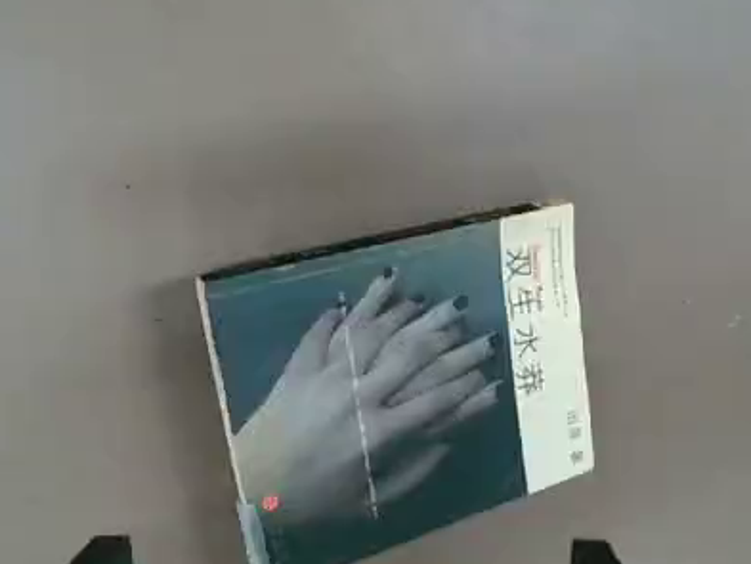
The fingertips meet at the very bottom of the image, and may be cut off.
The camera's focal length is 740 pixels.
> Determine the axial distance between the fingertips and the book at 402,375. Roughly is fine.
23 centimeters.
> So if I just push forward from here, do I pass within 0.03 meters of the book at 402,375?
Yes.
